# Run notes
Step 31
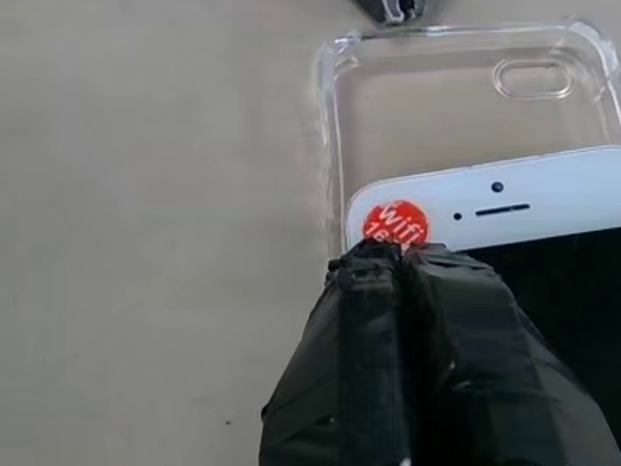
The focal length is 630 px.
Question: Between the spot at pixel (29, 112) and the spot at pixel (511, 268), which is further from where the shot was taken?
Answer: spot at pixel (29, 112)

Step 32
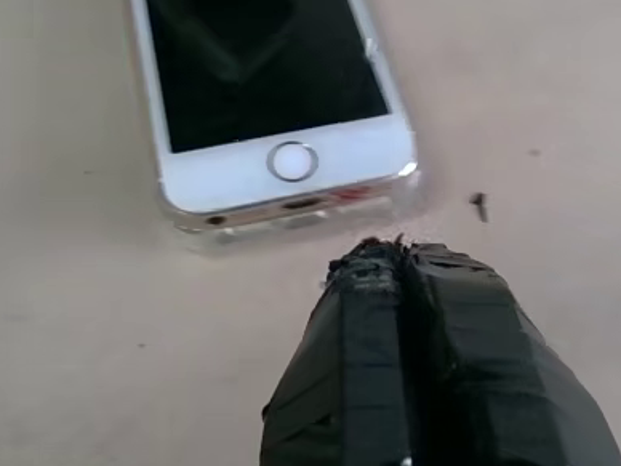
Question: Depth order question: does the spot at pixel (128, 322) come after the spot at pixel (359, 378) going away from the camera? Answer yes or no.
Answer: yes

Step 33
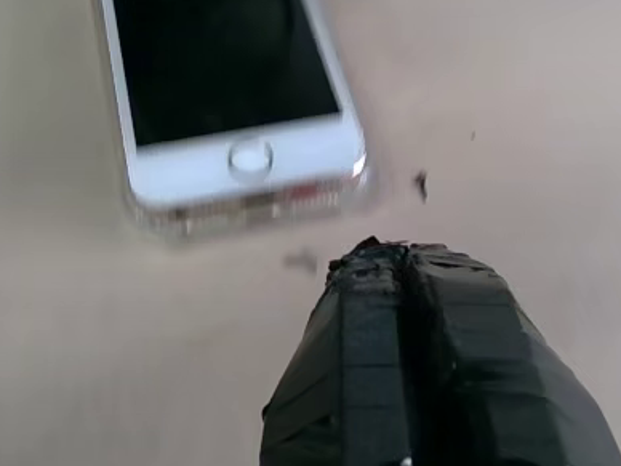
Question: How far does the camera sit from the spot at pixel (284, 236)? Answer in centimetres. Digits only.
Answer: 16.5

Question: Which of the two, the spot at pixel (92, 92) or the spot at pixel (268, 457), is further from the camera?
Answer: spot at pixel (92, 92)

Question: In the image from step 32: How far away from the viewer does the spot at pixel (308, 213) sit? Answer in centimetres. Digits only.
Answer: 15.3

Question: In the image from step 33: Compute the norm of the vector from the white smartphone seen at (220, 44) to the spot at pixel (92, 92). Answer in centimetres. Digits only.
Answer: 3.8

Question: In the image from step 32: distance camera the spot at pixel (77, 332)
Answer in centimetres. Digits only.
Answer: 14.3

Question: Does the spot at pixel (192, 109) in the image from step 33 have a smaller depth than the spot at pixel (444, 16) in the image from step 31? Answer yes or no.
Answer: no

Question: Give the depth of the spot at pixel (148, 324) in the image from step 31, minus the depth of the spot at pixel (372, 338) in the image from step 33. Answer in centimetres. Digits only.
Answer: 4.9

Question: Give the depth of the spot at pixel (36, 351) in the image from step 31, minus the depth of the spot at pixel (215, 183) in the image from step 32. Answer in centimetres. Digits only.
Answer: -3.0

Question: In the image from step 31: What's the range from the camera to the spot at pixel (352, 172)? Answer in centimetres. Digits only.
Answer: 12.4

